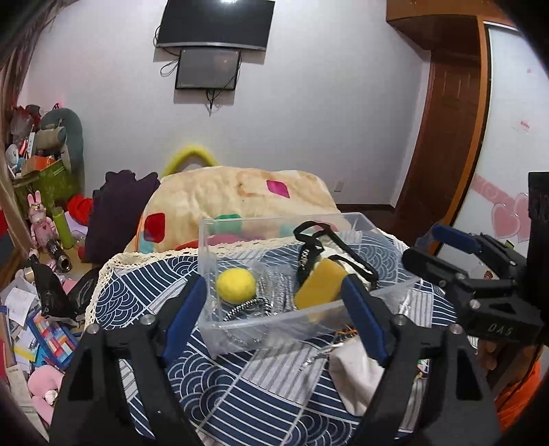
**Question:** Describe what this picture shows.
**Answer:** A robot's or gripper's black jaws reach toward a table in a cluttered room, where a clear plastic bin of assorted items sits on a patterned cloth.

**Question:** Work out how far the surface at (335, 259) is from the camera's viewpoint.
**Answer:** 0.263 meters

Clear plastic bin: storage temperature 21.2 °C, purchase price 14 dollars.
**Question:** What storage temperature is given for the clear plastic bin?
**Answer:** The storage temperature given for the bin is 21.2 °C.

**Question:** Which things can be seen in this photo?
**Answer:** A clear bin, a round yellow object, a yellow block, a black strap, a patterned cloth, a whitish cloth, wall-mounted screens, a pink rabbit toy and black gripper parts are in view.

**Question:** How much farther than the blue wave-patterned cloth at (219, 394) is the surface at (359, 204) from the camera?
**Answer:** 1.955 meters

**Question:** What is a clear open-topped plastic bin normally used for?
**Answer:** It is normally used for storing and carrying loose items.

